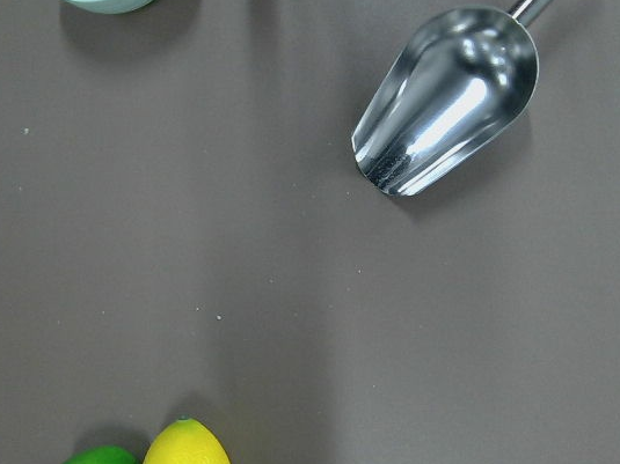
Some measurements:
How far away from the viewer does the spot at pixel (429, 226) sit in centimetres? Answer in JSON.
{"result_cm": 41.9}

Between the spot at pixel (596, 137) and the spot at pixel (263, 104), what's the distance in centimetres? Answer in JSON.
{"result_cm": 26.2}

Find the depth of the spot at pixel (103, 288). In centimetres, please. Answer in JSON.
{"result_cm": 45.1}

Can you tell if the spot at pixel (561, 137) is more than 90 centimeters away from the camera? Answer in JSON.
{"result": false}

